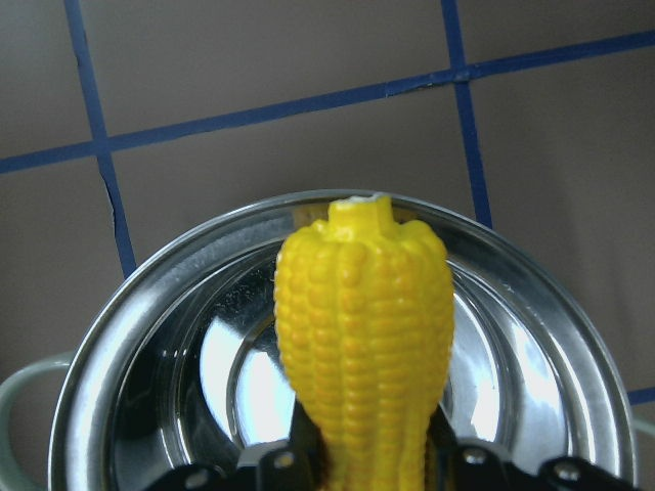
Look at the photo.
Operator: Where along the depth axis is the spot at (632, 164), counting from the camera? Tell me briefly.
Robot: 31.7 centimetres, roughly.
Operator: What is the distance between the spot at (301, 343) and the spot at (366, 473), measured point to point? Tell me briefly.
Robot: Somewhere around 3.9 centimetres.
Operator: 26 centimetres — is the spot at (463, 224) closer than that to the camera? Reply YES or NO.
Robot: YES
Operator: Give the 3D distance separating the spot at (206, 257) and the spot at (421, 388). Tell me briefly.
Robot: Close to 11.1 centimetres.
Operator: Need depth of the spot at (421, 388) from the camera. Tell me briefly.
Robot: 11.7 centimetres or so.
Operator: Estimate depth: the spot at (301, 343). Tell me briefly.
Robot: Maybe 11.7 centimetres.
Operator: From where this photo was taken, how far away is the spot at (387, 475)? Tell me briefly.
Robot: Roughly 12.2 centimetres from the viewpoint.
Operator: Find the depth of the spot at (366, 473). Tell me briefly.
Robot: That's 12.3 centimetres.
